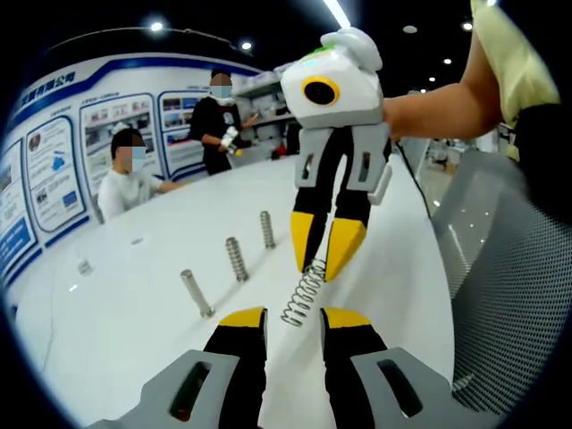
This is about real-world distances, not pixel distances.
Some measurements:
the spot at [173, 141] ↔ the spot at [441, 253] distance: 251.0 cm
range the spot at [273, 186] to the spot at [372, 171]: 55.1 cm
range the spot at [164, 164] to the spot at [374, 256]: 234.3 cm
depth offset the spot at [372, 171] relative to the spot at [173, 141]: -171.4 cm
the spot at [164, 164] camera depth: 180.6 cm
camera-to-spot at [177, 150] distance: 191.6 cm
